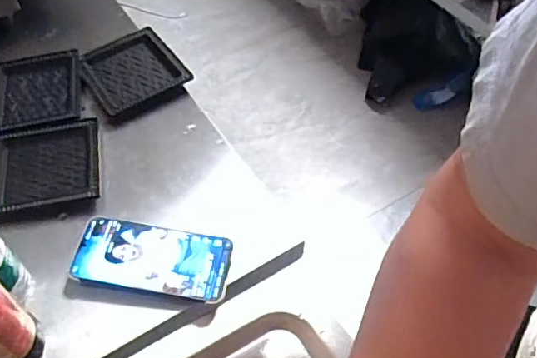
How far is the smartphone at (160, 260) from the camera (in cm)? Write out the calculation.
Opposite edges: (77, 247), (228, 273)
Actual span across the view ≈ 16.3 cm
Span in the image = √((228 - 77)² + (273 - 247)²) = 153 px
Focal length ≈ 530 px
Depth = focal length × actual span / span in the image = 530 × 16.3 / 153 = 56.5 cm
